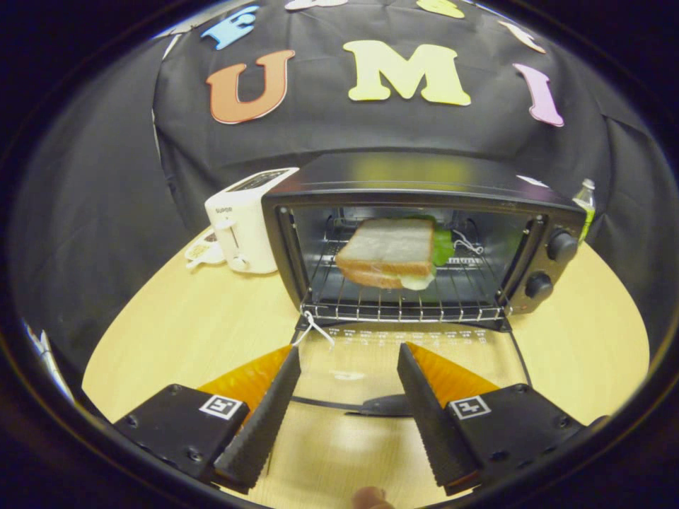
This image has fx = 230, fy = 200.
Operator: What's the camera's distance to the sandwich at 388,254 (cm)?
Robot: 22.2 cm.
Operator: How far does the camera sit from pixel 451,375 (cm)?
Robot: 9.0 cm.
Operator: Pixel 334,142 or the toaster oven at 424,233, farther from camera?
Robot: Pixel 334,142.
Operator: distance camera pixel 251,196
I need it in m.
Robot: 0.294 m.
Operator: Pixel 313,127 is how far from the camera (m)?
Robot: 0.539 m.
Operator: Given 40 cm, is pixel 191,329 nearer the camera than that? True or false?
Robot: True.
